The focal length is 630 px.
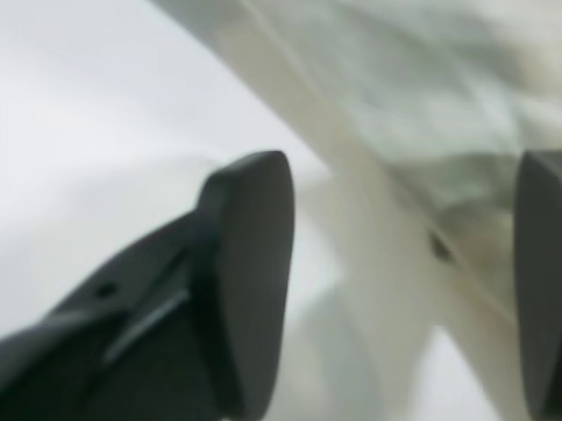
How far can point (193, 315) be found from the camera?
0.287 ft

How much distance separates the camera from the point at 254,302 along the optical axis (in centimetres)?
9.9

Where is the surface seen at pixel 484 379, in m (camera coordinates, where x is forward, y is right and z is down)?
(0.125, 0.042, 0.035)

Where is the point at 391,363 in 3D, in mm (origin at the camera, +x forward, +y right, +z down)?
(126, 22, 31)

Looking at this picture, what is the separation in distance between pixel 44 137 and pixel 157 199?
23 mm

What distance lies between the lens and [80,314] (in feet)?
0.26

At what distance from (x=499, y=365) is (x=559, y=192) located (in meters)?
0.06

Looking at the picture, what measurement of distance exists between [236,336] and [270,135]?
53mm

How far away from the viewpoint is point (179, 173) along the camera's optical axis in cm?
13.1

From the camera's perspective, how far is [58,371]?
7.1cm

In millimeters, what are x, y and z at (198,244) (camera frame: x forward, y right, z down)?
(88, -10, 5)

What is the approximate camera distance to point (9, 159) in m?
0.13

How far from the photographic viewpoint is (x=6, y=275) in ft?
0.42

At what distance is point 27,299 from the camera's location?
12.7cm

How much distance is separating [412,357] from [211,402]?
47 millimetres

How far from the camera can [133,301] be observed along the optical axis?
82mm
